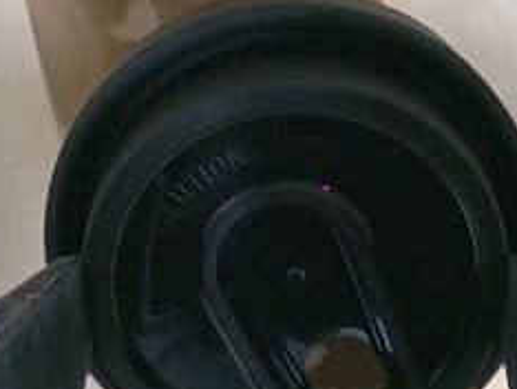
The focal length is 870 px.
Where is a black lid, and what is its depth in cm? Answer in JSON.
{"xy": [292, 191], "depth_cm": 13.3}
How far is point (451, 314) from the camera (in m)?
0.143
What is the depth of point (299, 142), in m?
0.136
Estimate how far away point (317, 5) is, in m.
0.138
